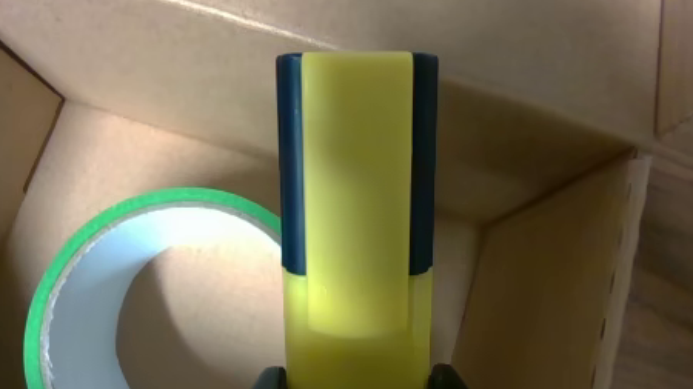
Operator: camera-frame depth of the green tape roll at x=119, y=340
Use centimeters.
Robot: 18.6 cm
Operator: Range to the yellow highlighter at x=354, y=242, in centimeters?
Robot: 7.6 cm
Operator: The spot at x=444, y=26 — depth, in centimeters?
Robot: 11.5 cm
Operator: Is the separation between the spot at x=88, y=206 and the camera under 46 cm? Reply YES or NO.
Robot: YES
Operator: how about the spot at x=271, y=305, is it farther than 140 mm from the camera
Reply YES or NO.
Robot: YES
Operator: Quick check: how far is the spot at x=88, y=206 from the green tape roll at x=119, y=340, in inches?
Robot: 2.1 in
